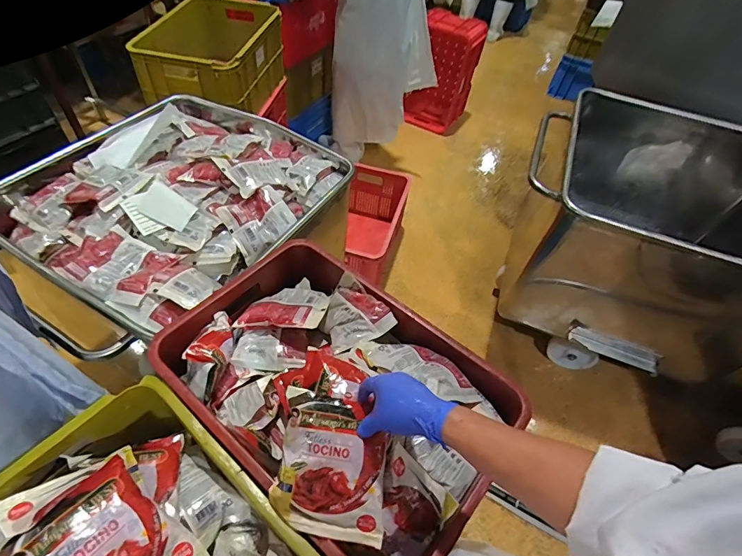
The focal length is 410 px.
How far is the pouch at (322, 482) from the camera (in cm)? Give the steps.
Edge pixels: (335, 399), (334, 540)
Physical size: about 17.5 cm
Size in pixels = sqrt((335 - 334)^2 + (540 - 399)^2) = 141 px
Distance from the camera = focal length * physical size / size in pixels = 410 * 17.5 / 141 = 50.9 cm
